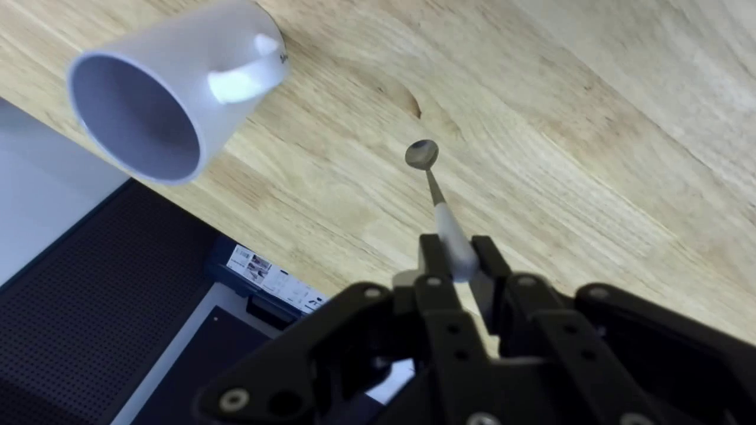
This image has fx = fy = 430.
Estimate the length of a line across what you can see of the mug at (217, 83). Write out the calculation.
Physical size ~ 12.4 cm
Edge pixels: (90, 135), (286, 55)
Apparent size = sqrt((286 - 90)**2 + (135 - 55)**2) = 212 px
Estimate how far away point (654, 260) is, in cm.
36.3
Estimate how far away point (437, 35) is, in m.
0.295
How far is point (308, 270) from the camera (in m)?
0.512
